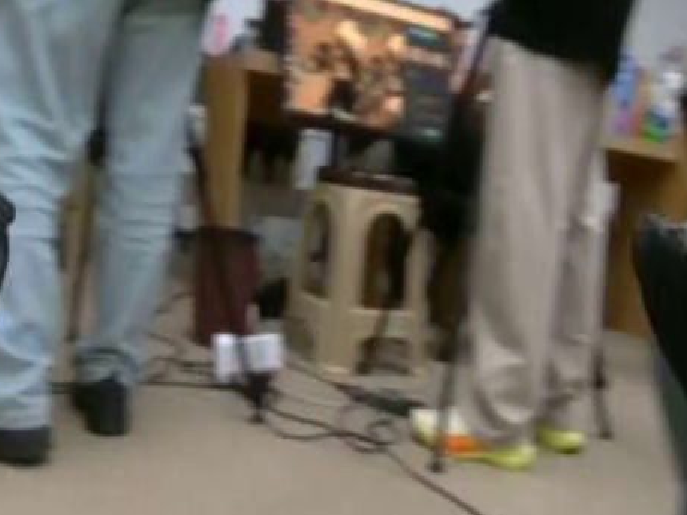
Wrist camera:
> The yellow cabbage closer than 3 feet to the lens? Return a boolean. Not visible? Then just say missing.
missing
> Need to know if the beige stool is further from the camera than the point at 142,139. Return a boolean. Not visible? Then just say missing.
True
